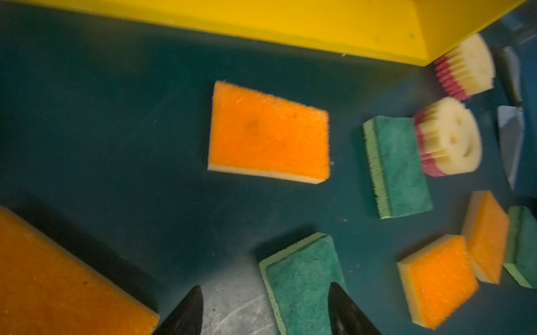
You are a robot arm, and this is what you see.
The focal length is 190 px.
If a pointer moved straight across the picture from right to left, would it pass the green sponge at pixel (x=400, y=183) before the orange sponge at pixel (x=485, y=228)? no
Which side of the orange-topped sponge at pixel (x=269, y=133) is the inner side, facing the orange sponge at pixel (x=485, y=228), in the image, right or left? right
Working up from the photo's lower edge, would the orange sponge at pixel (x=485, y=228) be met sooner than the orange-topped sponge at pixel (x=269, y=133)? yes
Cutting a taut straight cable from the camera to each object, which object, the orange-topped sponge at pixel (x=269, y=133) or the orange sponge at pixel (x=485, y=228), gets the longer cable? the orange sponge
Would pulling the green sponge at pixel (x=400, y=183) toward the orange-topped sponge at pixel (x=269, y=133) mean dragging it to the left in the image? yes
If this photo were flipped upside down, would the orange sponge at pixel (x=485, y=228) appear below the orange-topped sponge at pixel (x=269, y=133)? no
